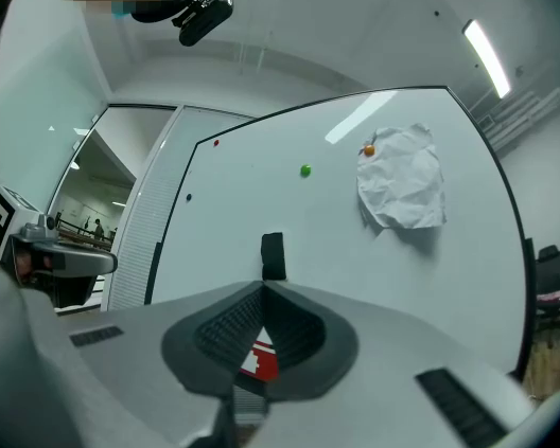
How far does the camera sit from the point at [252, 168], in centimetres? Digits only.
54.5

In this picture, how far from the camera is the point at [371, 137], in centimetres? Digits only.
40.5

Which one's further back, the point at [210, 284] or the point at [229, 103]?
point at [229, 103]

